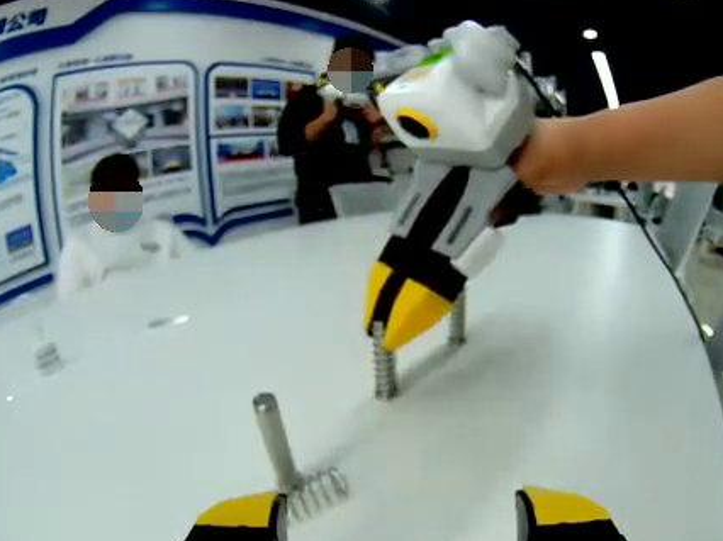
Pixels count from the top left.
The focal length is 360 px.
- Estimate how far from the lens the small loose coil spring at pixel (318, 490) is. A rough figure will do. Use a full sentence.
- The distance between the lens and the small loose coil spring at pixel (318, 490) is 0.16 metres.
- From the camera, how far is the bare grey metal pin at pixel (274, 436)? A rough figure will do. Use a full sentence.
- The estimated depth of the bare grey metal pin at pixel (274, 436) from the camera is 0.15 metres.
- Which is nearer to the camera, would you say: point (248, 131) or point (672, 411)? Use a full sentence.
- From the camera's viewpoint, the closer of point (248, 131) and point (672, 411) is point (672, 411).
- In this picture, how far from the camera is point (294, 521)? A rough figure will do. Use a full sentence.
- Seen from the camera, point (294, 521) lies at a depth of 0.14 metres.
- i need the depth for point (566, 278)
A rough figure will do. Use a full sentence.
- Along the camera's viewing axis, point (566, 278) is 0.49 metres out.
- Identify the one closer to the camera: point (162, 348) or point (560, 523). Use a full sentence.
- From the camera's viewpoint, the closer of point (162, 348) and point (560, 523) is point (560, 523).
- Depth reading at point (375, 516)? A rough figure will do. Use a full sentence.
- The estimated depth of point (375, 516) from the camera is 0.14 metres.
